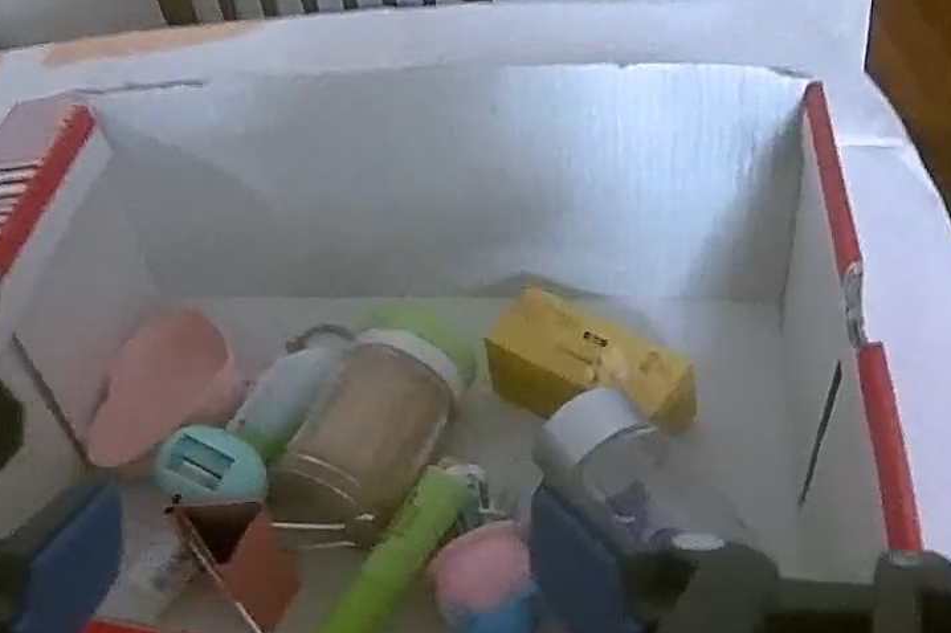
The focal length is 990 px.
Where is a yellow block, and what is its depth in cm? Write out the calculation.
Pixel: (546, 346)
Edges: (491, 329), (691, 421)
Size in the image = √((691 − 491)² + (421 − 329)²) = 220 px
Physical size ≈ 8.0 cm
Depth = focal length × physical size ÷ size in the image = 990 × 8.0 ÷ 220 = 36.0 cm
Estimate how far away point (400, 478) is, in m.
0.322
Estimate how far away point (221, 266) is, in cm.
43.2
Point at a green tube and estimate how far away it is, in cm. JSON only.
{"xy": [443, 495], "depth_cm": 30.3}
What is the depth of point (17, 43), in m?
1.436
